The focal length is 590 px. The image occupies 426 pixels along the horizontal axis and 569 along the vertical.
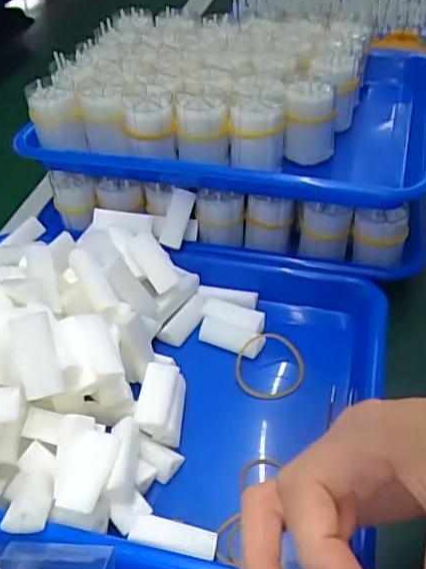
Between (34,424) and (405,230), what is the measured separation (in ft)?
0.965

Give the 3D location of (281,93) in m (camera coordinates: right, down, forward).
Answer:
(0.051, -0.140, 0.442)

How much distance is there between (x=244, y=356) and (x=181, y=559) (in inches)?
6.16

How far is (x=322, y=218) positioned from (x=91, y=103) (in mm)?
194

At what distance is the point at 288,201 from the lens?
45.7 centimetres

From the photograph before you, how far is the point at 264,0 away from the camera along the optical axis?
38.71 inches

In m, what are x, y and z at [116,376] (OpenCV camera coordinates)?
(-0.055, 0.052, 0.332)

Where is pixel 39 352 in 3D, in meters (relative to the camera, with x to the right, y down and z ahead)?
(-0.093, 0.036, 0.313)

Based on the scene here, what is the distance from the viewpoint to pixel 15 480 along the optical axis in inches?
12.95

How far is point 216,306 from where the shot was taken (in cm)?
43.7

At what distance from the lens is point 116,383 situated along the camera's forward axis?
0.336 m

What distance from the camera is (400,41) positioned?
746 mm

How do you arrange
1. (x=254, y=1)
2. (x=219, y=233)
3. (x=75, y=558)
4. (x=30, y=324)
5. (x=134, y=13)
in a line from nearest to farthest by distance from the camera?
(x=75, y=558)
(x=30, y=324)
(x=219, y=233)
(x=134, y=13)
(x=254, y=1)

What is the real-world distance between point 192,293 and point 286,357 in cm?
8.7

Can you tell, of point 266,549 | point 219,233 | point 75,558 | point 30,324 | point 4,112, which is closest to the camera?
point 266,549

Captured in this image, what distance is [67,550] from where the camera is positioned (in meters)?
0.286

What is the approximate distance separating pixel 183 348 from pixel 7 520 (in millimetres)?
178

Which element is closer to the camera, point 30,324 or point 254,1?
point 30,324

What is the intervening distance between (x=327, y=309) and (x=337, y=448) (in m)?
0.239

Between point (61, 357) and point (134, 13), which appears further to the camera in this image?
point (134, 13)

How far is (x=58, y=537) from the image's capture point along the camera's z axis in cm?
29.0

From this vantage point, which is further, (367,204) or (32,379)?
(367,204)

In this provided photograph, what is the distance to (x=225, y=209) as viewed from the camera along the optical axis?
0.469 m
